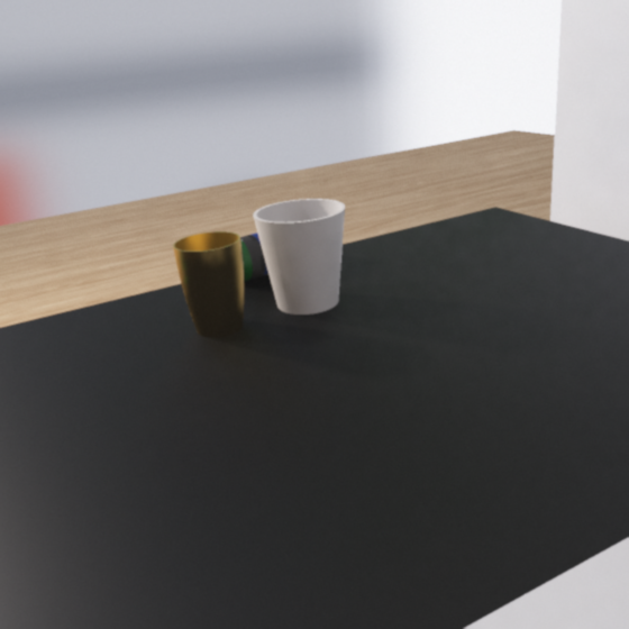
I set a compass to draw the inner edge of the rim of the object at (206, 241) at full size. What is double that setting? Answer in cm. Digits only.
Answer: 6.0
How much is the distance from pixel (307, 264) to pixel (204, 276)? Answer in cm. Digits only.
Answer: 10.0
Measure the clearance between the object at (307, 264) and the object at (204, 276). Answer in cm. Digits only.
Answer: 2.3
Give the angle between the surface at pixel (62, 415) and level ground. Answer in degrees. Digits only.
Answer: 0
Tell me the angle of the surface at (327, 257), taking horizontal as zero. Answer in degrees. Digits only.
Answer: 82
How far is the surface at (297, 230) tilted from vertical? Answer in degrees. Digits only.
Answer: 8
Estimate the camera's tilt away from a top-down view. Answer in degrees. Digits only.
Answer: 67
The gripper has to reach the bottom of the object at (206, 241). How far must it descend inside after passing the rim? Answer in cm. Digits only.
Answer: 8.2
